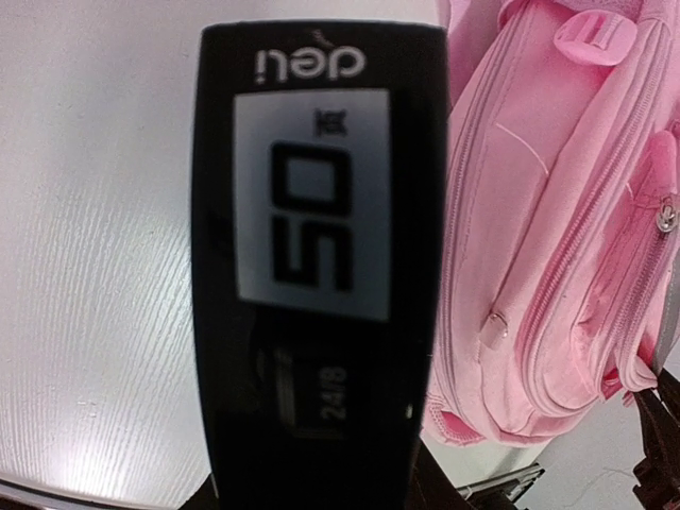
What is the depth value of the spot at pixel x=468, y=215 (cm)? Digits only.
15.4
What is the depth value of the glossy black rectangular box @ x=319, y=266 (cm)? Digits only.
5.2
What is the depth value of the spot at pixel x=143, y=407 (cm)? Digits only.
20.0
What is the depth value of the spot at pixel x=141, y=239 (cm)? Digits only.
16.5
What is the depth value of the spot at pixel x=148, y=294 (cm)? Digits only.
17.7
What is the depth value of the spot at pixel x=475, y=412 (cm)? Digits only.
17.4
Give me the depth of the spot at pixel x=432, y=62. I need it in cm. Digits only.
4.8
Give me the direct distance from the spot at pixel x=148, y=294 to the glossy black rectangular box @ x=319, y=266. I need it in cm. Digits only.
16.0
